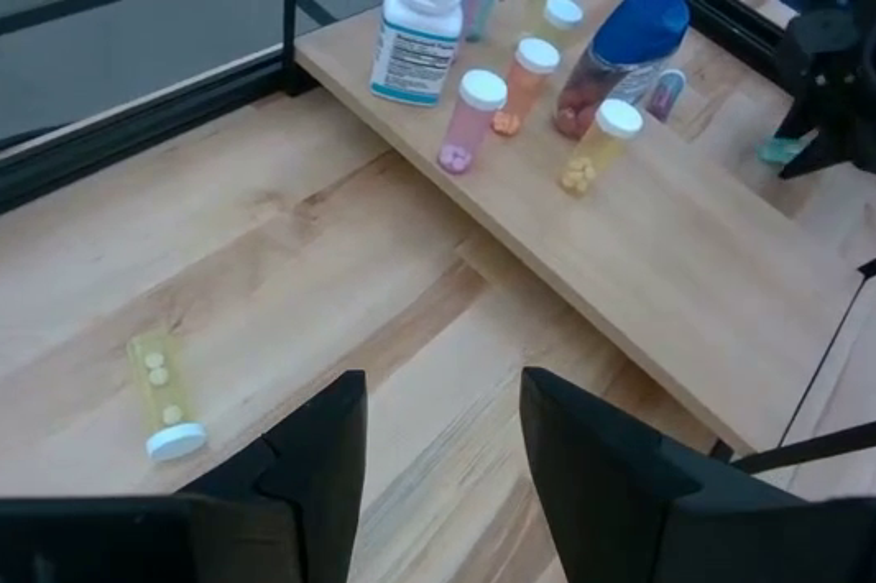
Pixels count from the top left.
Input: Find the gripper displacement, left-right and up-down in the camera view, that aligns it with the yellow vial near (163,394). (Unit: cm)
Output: 13.2 to the left, then 8.6 down
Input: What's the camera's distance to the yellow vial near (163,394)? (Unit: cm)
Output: 27.8
